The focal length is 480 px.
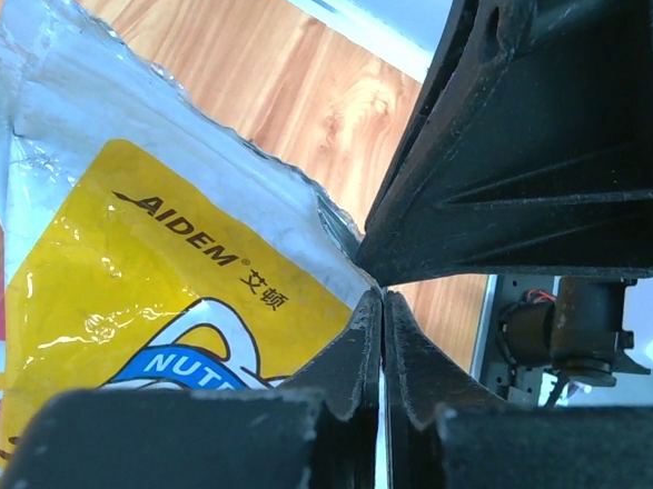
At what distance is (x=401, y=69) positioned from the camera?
0.49 metres

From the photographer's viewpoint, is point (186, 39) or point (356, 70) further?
point (356, 70)

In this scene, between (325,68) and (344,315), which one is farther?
(325,68)

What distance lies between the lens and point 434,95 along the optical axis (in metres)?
0.11

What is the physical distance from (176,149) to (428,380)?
8.9cm

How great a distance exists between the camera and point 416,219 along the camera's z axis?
0.12m

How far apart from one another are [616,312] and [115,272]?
1.120 ft

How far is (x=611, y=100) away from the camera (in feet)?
0.28

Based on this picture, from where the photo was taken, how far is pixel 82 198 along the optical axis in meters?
0.14

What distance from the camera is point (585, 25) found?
68 mm

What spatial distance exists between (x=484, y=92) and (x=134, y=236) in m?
0.11

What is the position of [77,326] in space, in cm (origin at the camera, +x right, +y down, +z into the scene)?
(-7.2, 2.4, 15.0)

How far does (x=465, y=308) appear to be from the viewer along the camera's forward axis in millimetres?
461

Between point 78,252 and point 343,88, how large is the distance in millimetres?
362

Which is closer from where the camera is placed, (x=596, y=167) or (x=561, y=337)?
(x=596, y=167)

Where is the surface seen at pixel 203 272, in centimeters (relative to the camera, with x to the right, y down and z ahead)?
(-3.8, 0.9, 15.5)

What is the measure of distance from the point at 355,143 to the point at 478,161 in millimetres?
361

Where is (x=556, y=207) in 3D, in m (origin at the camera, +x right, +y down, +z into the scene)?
(0.054, -0.009, 0.107)

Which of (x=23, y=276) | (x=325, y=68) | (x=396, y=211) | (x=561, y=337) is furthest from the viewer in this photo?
(x=325, y=68)

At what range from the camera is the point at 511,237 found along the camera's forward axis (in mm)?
116

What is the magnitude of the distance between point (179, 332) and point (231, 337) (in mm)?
17

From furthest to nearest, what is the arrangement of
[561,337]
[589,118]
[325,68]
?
1. [325,68]
2. [561,337]
3. [589,118]

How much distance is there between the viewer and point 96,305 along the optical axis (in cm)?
15.1
